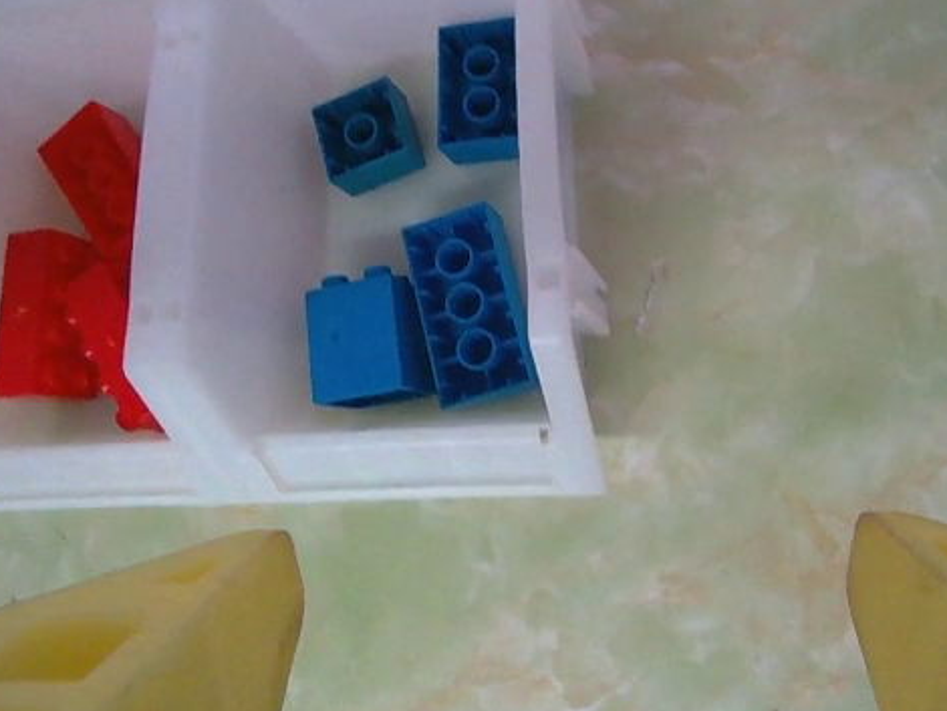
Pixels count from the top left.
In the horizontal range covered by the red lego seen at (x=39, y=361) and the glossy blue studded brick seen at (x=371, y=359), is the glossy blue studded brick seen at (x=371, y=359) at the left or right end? right
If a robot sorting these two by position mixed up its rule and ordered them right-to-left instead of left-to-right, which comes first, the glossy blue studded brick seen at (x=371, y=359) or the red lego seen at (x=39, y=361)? the glossy blue studded brick
